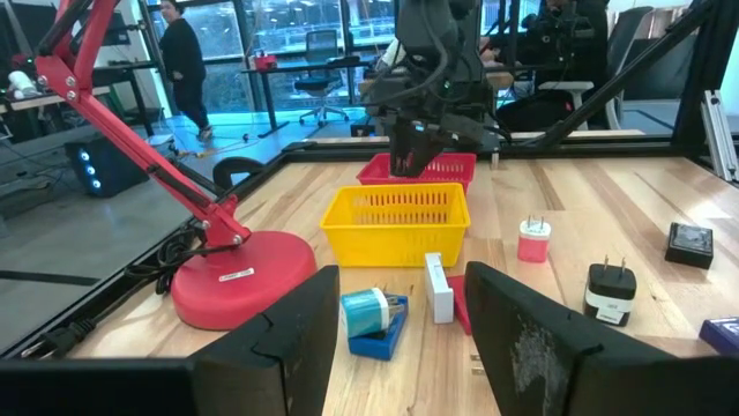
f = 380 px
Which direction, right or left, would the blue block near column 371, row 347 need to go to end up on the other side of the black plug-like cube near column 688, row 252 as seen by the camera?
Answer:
right
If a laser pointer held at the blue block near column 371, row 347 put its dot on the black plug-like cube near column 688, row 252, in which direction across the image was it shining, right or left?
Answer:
right
